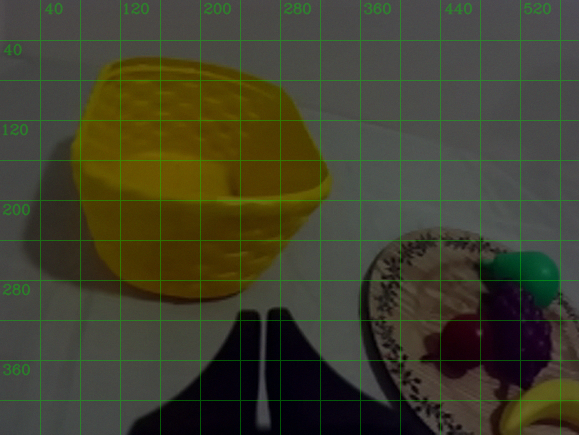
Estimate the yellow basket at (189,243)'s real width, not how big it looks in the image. ~0.173 m
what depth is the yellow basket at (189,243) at ~0.295 m
